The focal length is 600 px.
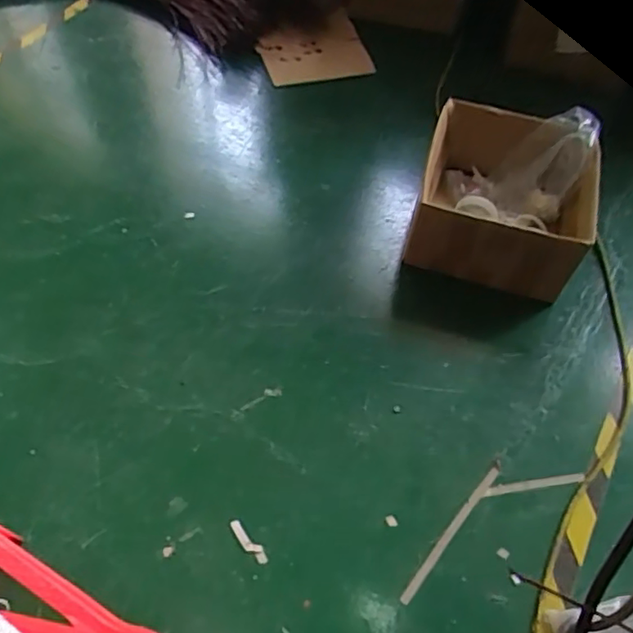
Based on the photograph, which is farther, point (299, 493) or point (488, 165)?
point (488, 165)

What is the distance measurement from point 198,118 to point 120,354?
671 millimetres

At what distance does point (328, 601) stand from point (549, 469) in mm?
415

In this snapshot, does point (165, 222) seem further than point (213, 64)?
No

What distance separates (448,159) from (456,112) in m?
0.116

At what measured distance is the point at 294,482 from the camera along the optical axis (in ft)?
3.186

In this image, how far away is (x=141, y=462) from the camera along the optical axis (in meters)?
0.973

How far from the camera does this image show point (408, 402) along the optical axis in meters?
1.045

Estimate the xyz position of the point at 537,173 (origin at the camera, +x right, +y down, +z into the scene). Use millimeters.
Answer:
(430, -278, 1176)

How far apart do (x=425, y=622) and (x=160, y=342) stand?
0.626 meters

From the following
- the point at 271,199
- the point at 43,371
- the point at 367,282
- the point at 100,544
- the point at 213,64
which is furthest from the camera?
the point at 213,64

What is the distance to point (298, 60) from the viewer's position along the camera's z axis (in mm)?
1606

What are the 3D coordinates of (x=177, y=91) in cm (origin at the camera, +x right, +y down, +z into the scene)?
(-38.4, -62.3, 167.3)

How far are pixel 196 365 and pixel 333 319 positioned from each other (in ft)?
0.869

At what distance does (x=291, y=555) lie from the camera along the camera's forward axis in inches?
35.53

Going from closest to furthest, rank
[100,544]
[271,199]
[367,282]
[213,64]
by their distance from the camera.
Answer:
[100,544] → [367,282] → [271,199] → [213,64]

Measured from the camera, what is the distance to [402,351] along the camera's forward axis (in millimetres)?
1093

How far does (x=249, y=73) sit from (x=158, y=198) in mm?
488

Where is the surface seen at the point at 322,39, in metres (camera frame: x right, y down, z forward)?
(0.016, -0.723, 1.579)

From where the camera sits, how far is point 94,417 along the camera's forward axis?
1009 mm

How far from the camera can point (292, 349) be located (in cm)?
108.9

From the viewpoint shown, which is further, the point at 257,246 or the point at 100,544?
the point at 257,246

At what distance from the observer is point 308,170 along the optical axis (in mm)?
1346
